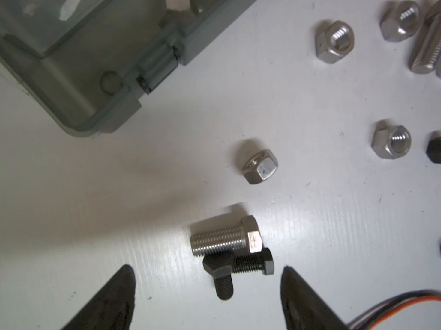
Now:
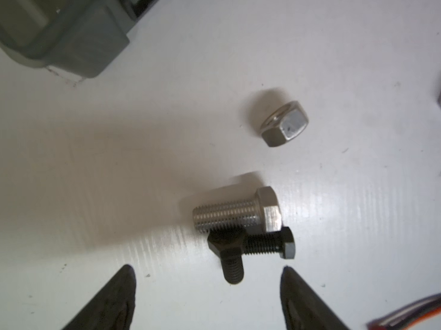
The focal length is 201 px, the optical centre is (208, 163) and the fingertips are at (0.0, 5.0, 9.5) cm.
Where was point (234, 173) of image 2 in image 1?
[223, 204]
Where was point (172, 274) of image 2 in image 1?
[171, 296]
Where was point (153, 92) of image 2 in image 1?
[158, 143]
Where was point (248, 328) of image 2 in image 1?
out of view
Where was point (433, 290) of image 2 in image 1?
[386, 295]
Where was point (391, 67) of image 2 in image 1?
[336, 122]
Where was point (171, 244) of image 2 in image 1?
[171, 268]
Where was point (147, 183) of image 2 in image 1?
[151, 216]
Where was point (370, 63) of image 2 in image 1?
[320, 119]
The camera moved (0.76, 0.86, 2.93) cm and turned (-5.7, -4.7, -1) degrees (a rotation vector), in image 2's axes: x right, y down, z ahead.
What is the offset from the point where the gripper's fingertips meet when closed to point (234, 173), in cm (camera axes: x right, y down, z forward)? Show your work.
Match in image 1: (223, 204)
Lens distortion: small, but non-square pixels can throw off triangulation
Depth by eye ≈ 12.4 cm
Right of the camera = (x − centre x) × depth / focal length = (234 − 208) × 12.4 / 201 = 1.6 cm
Down from the camera = (y − centre y) × depth / focal length = (173 − 163) × 12.4 / 201 = 0.6 cm
From the fingertips = (right, down, depth) − fingertips = (1.6, 0.6, 12.4) − (0.0, 5.0, 9.5) = (1.6, -4.4, 2.9) cm
Between the fingers? no
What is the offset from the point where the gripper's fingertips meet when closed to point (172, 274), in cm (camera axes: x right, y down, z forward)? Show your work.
Match in image 1: (171, 296)
Lens distortion: small
With the camera's turn undone = (171, 296) rotated by (5.7, 4.7, 1) degrees = (187, 267)
Disparity in x = 187 − 172 = 15 px
Pixels from centre = 187 − 208 = -21 px
Depth = (focal length × move right − pixels from centre × move ahead) / disparity = (201 × 0.76 − (-21) × 2.93) / 15 = (152.76 − (-61.53)) / 15 = 214.29 / 15 = 14.3 cm
Right of the camera ≈ -2.5 cm
Down from the camera ≈ 7.4 cm
From the fingertips = (right, down, depth) − fingertips = (-2.5, 7.4, 14.3) − (0.0, 5.0, 9.5) = (-2.5, 2.4, 4.8) cm
Between the fingers? no
